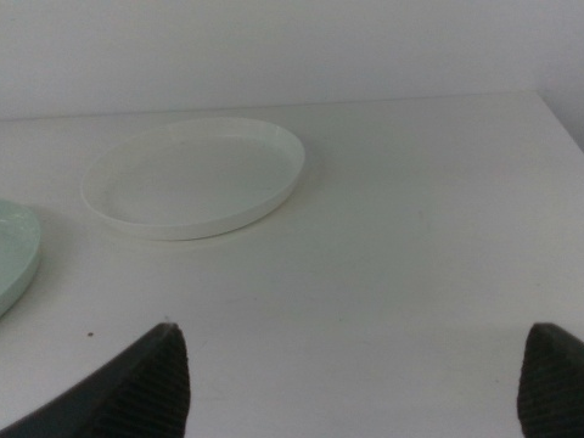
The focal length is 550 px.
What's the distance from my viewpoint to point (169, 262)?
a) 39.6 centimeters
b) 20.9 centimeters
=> a)
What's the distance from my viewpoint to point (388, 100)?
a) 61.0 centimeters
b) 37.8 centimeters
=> a)
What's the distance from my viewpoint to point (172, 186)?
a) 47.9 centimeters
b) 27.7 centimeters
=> a)
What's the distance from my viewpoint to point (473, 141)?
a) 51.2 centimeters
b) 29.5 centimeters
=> a)
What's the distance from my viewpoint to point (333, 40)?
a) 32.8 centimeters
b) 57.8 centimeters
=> b)
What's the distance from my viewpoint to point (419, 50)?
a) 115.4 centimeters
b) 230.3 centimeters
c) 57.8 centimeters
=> c)
